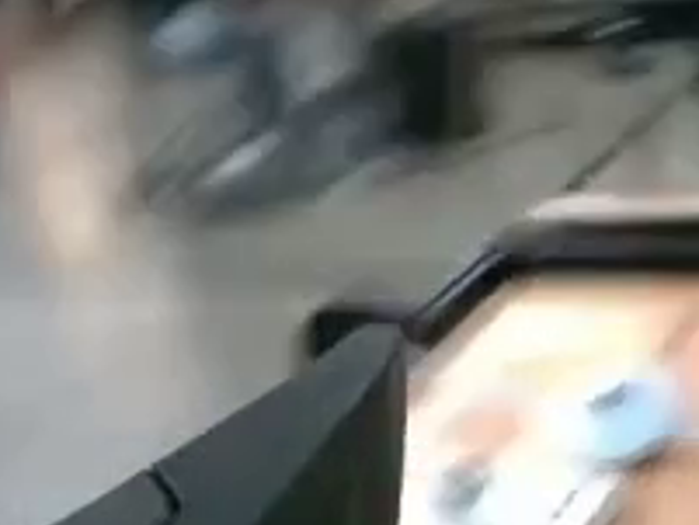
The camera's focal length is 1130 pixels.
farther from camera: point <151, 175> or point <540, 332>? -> Point <151, 175>.
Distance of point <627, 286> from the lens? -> 0.726m.
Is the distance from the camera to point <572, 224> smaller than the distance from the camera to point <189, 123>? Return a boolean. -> True
